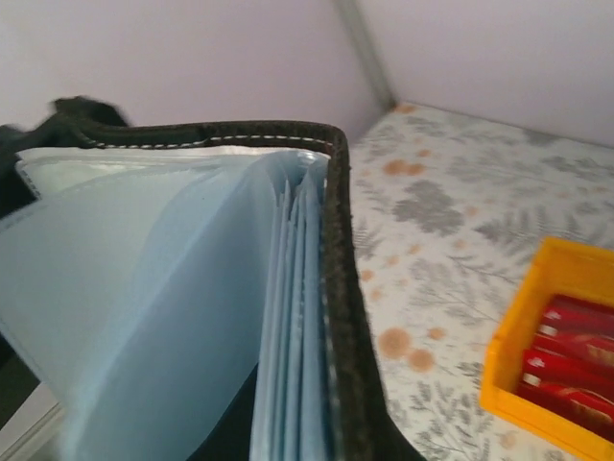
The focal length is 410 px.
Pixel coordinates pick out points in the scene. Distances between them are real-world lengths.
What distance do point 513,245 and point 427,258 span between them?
109 millimetres

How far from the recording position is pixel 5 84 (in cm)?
51.1

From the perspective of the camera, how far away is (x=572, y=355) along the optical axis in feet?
1.31

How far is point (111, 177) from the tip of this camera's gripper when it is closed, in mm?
85

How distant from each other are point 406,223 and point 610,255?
280mm

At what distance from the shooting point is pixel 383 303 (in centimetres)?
55.7

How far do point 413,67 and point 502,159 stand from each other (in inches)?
9.50

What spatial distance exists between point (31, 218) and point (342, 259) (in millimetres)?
110

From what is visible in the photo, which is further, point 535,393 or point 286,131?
point 535,393

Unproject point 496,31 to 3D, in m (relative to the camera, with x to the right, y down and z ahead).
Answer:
(0.255, -0.267, 0.555)

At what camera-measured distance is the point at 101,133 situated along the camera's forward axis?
0.410 ft

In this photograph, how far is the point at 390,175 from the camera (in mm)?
711

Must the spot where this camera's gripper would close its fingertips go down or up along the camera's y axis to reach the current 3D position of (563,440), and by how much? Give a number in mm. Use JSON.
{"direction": "down", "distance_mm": 145}

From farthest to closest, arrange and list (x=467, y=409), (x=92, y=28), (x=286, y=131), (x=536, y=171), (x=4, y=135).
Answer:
(x=536, y=171) > (x=92, y=28) > (x=467, y=409) > (x=4, y=135) > (x=286, y=131)

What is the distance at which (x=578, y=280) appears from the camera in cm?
42.9

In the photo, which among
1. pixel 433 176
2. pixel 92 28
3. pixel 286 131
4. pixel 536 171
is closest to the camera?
pixel 286 131

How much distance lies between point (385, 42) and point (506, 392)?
2.010 ft

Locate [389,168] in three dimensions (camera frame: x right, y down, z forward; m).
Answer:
(0.145, -0.108, 0.725)

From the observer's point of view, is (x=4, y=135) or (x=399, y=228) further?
(x=399, y=228)

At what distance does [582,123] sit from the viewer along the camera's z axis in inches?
22.00

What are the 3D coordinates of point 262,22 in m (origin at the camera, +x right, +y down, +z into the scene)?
(-0.072, -0.333, 0.660)

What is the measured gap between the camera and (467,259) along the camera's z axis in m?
0.54

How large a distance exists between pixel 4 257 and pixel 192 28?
571 mm

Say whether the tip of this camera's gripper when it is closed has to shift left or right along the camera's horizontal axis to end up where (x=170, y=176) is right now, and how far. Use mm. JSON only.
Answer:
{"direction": "left", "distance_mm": 40}

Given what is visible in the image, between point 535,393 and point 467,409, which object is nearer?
point 535,393

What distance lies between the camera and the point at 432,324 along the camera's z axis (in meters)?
0.51

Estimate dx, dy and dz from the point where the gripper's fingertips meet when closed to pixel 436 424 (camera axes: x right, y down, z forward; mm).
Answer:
(137, 170, 339)
